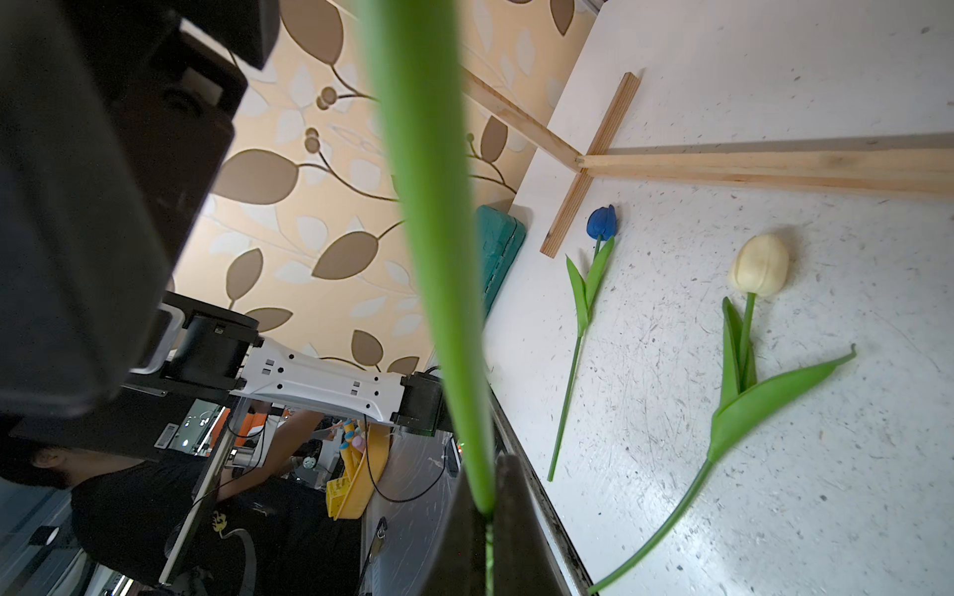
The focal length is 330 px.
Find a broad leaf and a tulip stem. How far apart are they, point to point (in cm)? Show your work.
Broad leaf: pixel (578, 284), depth ≈ 42.9 cm
Tulip stem: pixel (564, 414), depth ≈ 40.3 cm
Offset across the image ≈ 15.0 cm
Depth offset = 42.9 − 40.3 = 2.6 cm
Total distance = √(offset across the image² + depth offset²) = √(15.0² + 2.6²) = 15.2 cm
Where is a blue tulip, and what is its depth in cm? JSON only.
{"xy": [601, 226], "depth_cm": 41.2}
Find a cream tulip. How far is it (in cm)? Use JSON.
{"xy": [760, 265], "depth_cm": 24.0}
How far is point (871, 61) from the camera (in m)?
0.245
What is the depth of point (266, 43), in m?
0.089
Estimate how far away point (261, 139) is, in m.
0.617
